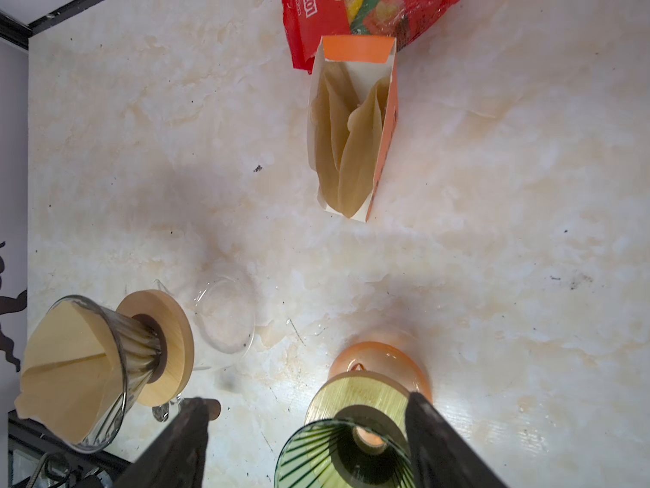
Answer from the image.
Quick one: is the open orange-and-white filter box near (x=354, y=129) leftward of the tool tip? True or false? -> False
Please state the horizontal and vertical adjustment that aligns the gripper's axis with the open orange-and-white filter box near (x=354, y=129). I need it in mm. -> 40 right, 62 up
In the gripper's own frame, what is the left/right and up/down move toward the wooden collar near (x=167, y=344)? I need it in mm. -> 121 left, 104 down
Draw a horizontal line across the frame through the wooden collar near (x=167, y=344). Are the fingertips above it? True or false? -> False
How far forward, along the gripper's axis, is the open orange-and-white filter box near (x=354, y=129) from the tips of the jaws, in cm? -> 17.2
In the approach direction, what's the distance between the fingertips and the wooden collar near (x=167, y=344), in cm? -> 13.3
